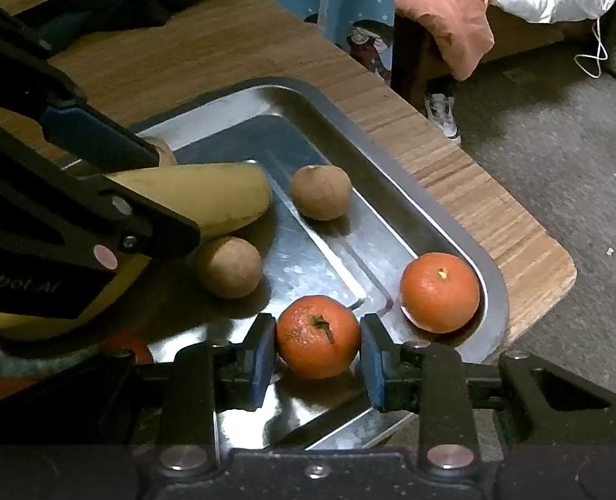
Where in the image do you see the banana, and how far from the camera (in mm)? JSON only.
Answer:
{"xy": [203, 196], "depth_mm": 171}

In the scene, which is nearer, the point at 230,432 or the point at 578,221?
the point at 230,432

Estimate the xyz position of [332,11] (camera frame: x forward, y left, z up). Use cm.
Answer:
(51.4, -3.0, 29.6)

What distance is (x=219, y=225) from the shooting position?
0.179 metres

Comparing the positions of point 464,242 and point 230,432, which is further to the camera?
point 464,242

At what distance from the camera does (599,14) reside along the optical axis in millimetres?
1293

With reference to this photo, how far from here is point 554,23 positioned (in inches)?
50.74

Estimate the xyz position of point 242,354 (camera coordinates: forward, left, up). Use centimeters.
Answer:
(10.8, 1.6, -2.5)

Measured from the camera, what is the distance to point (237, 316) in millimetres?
191

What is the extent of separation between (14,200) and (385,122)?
22.0cm

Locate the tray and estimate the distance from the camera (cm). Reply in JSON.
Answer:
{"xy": [435, 223], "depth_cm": 20.0}

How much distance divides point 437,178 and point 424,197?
30 mm

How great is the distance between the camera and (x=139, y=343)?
174 mm

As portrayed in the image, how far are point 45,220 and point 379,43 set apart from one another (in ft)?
1.803

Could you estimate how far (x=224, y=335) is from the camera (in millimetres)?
186

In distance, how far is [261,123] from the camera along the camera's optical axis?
257 millimetres

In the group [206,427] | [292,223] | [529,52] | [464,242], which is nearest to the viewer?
[206,427]

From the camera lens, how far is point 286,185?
0.231 metres

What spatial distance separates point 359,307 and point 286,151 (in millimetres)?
100
